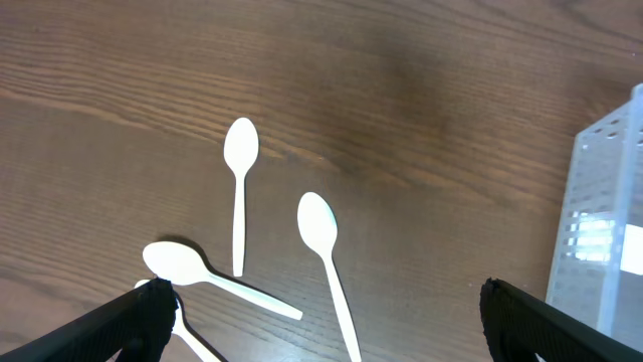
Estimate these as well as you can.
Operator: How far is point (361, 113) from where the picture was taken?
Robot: 14.0 inches.
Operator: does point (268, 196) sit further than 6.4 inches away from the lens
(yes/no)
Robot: Yes.
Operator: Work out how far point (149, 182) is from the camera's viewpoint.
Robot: 13.9 inches.
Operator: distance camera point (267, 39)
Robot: 15.0 inches.
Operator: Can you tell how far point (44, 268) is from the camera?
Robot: 13.4 inches.
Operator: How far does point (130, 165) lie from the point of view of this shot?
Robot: 14.1 inches.
